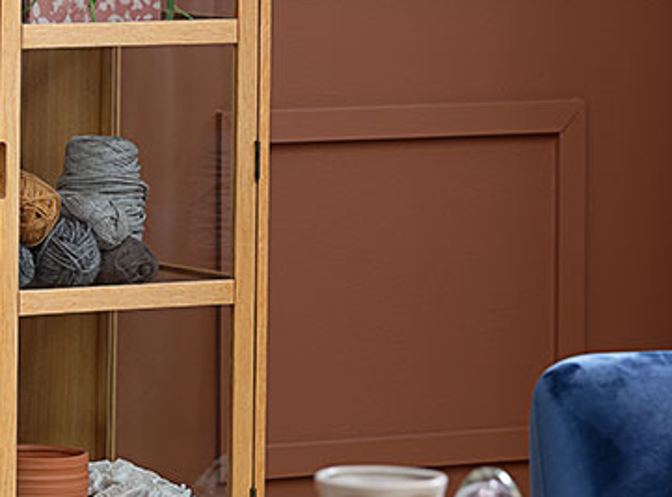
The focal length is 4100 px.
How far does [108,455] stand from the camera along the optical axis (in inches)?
232

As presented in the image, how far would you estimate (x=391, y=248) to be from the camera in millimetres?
6798

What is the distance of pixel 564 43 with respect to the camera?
6969mm

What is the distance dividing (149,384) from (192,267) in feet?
0.59

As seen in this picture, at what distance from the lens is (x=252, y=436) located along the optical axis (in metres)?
6.00

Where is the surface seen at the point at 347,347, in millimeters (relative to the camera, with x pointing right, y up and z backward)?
(18, -163, -6766)

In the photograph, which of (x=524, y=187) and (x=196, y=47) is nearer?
(x=196, y=47)

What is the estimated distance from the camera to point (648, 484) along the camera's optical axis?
4.98 m

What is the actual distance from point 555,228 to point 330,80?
553mm

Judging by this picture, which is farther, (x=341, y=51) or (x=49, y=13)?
(x=341, y=51)

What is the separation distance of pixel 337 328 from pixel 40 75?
124 cm

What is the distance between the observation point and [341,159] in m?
6.70

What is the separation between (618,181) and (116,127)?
1.52 metres

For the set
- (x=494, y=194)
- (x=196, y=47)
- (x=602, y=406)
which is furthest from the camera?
(x=494, y=194)

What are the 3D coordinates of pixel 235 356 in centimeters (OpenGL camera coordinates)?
(-15, -16, -597)

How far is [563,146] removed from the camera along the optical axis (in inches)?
274

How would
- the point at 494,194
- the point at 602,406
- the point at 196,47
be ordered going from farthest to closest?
the point at 494,194 → the point at 196,47 → the point at 602,406

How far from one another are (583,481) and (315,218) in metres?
1.78

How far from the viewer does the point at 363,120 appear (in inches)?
264

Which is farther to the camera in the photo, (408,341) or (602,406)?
(408,341)

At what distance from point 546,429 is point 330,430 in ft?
5.78

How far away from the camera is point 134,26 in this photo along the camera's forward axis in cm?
575

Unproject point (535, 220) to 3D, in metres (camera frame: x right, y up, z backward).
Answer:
(0.34, 0.05, -6.96)
